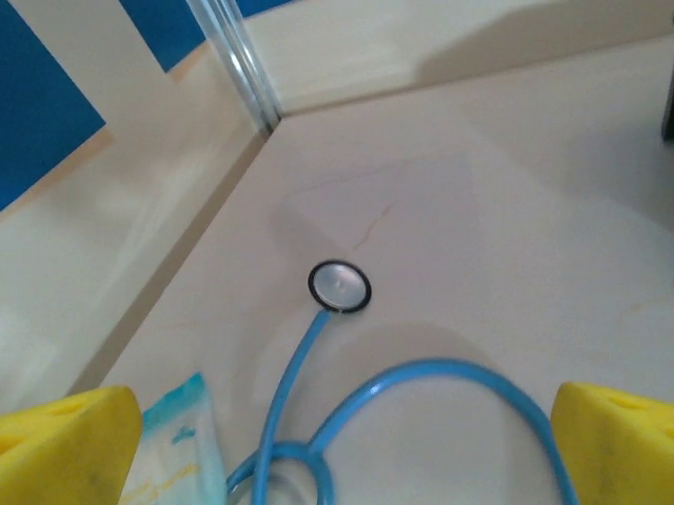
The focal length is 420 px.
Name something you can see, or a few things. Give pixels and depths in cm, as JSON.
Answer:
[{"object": "stethoscope", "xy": [339, 286], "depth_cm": 29.3}]

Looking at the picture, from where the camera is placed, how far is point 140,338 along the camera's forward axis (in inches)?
14.22

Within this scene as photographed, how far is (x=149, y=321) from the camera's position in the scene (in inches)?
14.72

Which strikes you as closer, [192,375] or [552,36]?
[192,375]

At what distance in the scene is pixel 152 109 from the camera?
450mm

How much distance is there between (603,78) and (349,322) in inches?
13.43

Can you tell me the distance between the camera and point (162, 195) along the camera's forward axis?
46.0 centimetres

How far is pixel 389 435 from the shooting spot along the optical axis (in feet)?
0.734

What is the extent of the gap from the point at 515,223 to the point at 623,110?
15.7cm

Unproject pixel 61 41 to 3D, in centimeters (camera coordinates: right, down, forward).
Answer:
(-24.5, -18.7, 36.4)

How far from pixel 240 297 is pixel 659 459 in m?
0.318

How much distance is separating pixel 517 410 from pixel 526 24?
0.432 meters

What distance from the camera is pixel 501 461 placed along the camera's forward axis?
195mm

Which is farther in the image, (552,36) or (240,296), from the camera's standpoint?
(552,36)

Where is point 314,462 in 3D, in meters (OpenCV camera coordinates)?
(-0.012, 0.112, 0.220)

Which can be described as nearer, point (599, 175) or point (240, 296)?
point (599, 175)

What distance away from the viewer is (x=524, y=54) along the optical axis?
47.5cm

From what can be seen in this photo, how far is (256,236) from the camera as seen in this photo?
40.8cm
